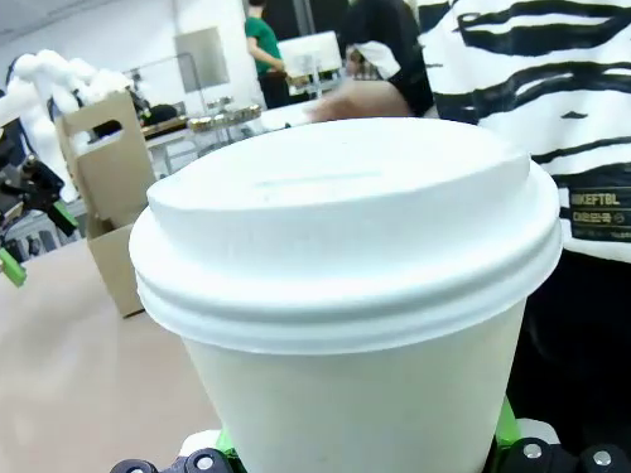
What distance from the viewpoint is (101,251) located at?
43.6 cm

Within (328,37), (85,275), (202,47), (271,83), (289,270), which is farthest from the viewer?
(202,47)

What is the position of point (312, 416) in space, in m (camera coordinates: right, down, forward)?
(-0.001, 0.030, 0.073)

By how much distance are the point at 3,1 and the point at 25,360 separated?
16.321 feet

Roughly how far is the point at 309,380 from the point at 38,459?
1.090 ft

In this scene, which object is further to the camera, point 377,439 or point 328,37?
point 328,37

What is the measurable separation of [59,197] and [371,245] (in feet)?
1.648

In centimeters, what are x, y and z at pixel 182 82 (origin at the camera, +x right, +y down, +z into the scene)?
(-171.2, -198.4, 551.8)

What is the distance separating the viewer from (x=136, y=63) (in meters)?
5.269

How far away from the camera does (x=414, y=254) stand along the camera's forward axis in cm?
5.9

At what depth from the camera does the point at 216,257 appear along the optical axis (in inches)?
2.52

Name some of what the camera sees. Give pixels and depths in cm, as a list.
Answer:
- white paper cup (342, 327): 5.8 cm
- brown cardboard carrier (110, 192): 50.8 cm

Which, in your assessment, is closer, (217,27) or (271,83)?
(271,83)

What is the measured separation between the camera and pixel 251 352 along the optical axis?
6.2 cm

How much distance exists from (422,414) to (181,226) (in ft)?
0.164

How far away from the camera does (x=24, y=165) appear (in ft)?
1.395

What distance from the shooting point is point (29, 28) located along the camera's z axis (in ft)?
15.330

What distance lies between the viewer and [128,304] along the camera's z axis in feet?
1.523
